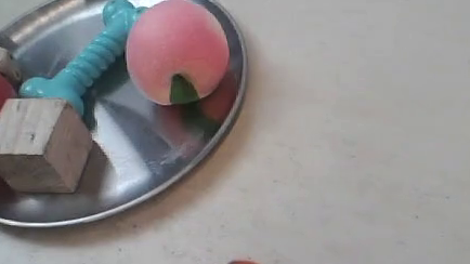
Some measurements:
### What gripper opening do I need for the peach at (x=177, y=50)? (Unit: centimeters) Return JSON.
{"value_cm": 7.6}

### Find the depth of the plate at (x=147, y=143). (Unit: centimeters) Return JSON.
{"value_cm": 40.6}

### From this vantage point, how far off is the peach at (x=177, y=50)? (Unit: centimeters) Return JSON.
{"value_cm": 38.6}

